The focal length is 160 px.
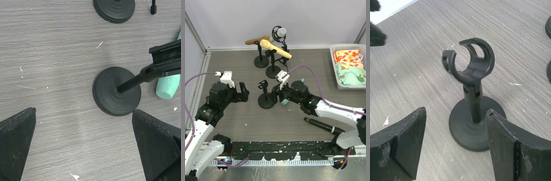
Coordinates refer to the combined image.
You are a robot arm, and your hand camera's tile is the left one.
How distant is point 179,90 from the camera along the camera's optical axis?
0.414 meters

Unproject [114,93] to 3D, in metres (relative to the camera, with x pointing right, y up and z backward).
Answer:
(0.050, -0.007, -0.351)

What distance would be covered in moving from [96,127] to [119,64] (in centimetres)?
15.9

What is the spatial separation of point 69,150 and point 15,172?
0.749 ft

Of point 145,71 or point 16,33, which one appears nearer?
point 145,71

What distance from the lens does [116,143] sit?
0.350m

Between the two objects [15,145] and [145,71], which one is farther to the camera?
[145,71]

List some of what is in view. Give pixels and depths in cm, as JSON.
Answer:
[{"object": "teal green microphone", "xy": [171, 81], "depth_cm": 36.1}, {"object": "stand", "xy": [117, 90], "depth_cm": 35.3}]

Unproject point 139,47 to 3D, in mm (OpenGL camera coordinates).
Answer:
(122, 108, -412)

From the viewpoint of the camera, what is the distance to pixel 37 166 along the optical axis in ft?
1.003

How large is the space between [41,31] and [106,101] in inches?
8.35

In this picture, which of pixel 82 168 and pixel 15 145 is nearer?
pixel 15 145

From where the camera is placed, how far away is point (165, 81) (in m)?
0.365

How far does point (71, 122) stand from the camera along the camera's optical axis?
0.337 m

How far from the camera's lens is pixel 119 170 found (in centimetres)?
34.0

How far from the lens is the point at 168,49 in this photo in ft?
0.649

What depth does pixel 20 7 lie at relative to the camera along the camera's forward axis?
361 millimetres

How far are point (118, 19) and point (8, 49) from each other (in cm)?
26.3
